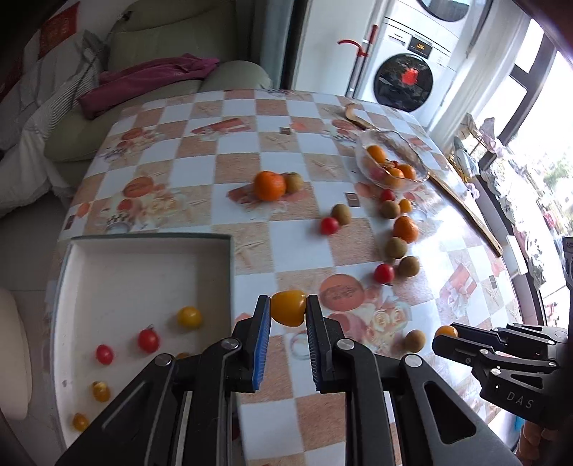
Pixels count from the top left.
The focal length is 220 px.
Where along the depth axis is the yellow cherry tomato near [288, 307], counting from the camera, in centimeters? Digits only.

11.4

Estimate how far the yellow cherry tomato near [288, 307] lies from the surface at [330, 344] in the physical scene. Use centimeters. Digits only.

3.8

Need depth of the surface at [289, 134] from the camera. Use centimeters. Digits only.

34.8

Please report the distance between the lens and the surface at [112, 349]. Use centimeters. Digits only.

14.9

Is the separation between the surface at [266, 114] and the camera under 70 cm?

Yes.

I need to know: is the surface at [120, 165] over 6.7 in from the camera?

Yes.

